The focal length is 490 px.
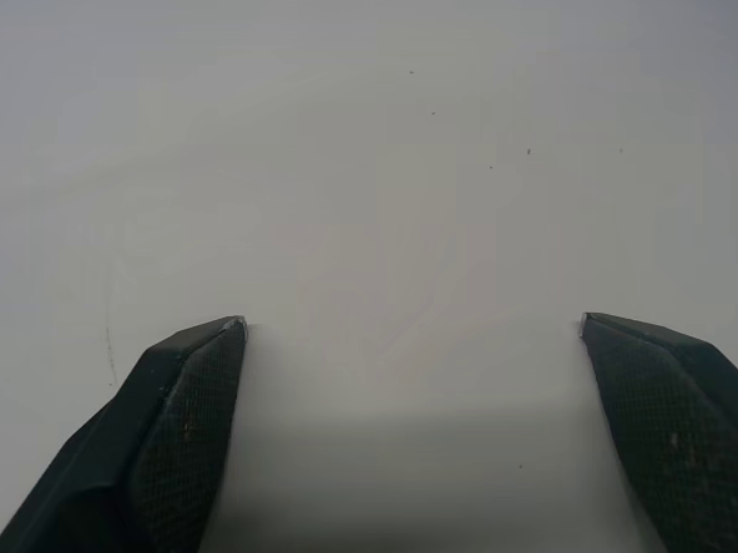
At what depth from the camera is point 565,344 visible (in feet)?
0.334

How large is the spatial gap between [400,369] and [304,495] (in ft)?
0.098

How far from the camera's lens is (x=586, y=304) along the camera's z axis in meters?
0.107

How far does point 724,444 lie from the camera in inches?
2.37

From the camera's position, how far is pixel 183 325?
0.354 ft

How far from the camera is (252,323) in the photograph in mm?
107

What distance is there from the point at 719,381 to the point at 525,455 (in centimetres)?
3.6

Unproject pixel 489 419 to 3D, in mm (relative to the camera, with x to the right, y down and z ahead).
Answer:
(23, 28, 94)

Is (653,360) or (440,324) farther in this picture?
(440,324)

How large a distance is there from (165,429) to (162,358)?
1.2 centimetres

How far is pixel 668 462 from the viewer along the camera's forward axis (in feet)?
0.228

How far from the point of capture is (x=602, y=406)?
94mm

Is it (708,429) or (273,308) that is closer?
(708,429)

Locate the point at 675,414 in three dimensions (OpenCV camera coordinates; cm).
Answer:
(4.4, 2.0, 6.9)

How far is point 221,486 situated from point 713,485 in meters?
0.077

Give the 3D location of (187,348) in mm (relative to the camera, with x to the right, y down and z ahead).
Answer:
(-28, 11, 77)

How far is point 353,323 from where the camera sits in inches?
4.18

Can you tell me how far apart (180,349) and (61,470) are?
0.022 metres

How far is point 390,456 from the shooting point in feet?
0.296

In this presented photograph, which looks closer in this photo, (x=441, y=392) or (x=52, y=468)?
(x=52, y=468)
